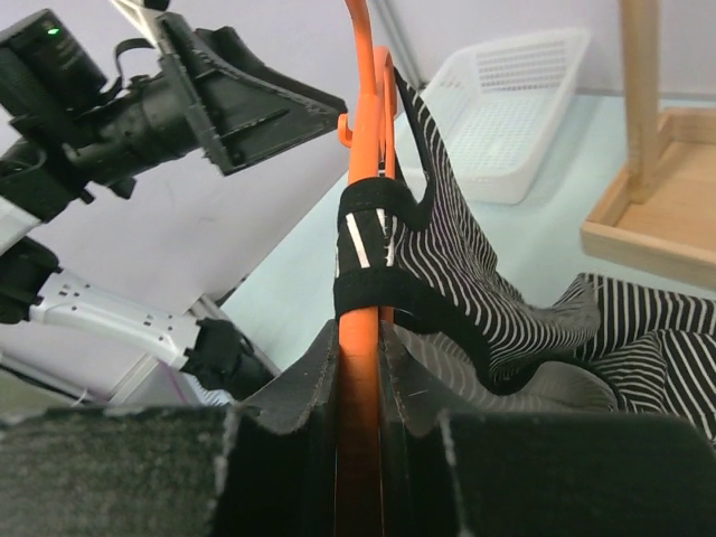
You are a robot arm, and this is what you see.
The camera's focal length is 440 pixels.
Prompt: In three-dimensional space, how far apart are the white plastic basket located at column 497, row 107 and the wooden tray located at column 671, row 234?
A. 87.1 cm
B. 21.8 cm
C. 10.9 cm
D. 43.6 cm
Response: D

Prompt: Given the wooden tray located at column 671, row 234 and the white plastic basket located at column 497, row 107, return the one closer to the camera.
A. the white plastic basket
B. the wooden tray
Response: B

